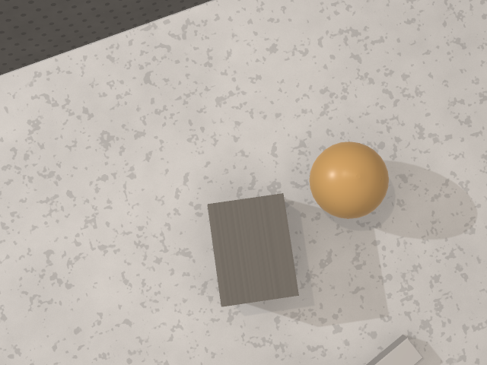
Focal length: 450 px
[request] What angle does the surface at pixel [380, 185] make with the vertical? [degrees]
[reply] 50
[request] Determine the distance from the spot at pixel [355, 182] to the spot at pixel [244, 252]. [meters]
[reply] 0.09
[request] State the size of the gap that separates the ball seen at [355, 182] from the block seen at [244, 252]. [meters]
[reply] 0.02
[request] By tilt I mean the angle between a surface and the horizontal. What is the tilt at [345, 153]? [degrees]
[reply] 40
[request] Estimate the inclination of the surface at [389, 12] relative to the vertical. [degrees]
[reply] 90
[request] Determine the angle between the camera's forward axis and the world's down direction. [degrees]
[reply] 5
